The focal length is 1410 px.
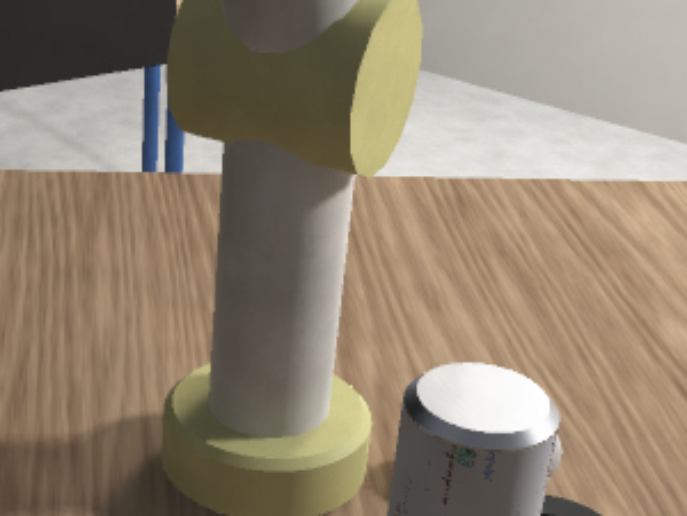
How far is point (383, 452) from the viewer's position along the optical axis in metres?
0.687

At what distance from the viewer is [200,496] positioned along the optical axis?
62.4 cm

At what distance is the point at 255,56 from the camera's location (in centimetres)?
54.7

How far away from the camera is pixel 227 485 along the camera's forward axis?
61.5 cm

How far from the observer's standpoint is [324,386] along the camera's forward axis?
63.0cm

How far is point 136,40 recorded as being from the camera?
803 millimetres
